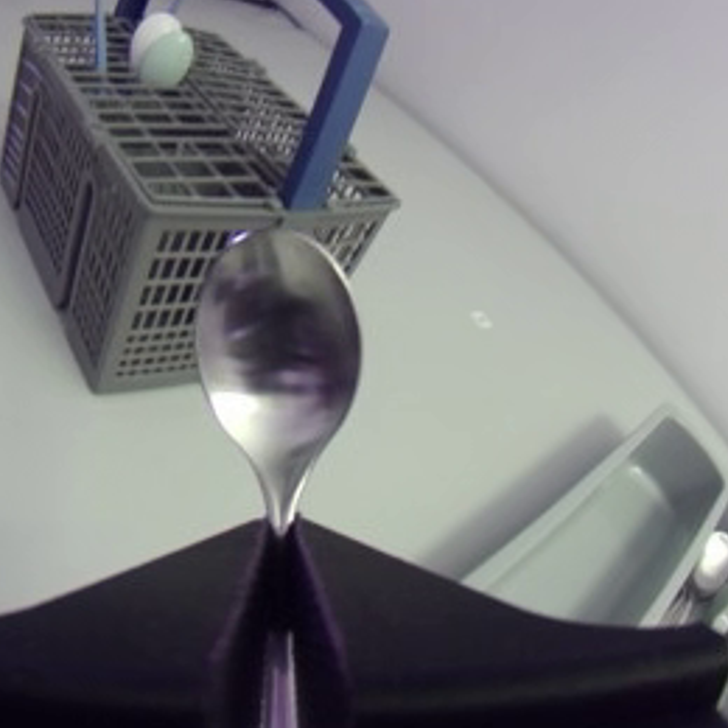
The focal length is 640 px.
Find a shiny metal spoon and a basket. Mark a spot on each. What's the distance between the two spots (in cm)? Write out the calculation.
Shiny metal spoon: pixel (278, 340), depth: about 10.1 cm
Basket: pixel (149, 172), depth: about 25.6 cm
Difference in the image plane: about 9.6 cm
Depth difference = 25.6 - 10.1 = 15.5 cm
Distance = sqrt(difference in the image plane^2 + depth difference^2) = sqrt(9.6^2 + 15.5^2) = 18.2 cm
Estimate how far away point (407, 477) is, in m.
0.359
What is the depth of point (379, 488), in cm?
34.5
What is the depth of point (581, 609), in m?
0.335
